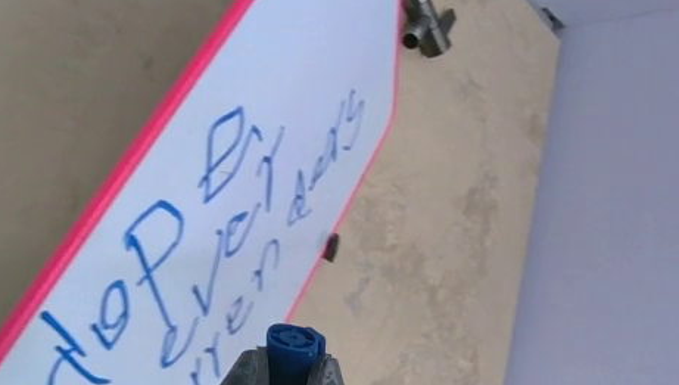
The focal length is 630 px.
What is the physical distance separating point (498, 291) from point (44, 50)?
637 mm

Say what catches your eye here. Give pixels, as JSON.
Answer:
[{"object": "blue marker cap", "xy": [292, 382]}]

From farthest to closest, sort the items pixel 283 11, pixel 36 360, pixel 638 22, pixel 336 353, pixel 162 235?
1. pixel 638 22
2. pixel 336 353
3. pixel 283 11
4. pixel 162 235
5. pixel 36 360

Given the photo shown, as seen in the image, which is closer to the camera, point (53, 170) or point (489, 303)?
point (53, 170)

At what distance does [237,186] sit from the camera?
0.335m

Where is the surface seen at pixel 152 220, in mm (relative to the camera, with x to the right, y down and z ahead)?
(-79, 12, 266)

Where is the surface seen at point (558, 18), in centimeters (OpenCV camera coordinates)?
(32.4, -25.4, 97.3)

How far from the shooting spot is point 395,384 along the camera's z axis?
2.218ft

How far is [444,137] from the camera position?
2.426 ft

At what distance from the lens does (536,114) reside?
0.920 metres

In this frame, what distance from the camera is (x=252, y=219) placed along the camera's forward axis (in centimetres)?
37.2

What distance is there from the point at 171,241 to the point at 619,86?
80.4 centimetres

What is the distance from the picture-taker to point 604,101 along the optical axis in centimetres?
92.3

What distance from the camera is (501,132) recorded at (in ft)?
2.774

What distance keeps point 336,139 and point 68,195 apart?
0.618 ft

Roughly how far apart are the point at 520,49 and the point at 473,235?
0.882 ft

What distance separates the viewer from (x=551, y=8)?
0.954 meters

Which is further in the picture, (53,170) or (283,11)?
(53,170)
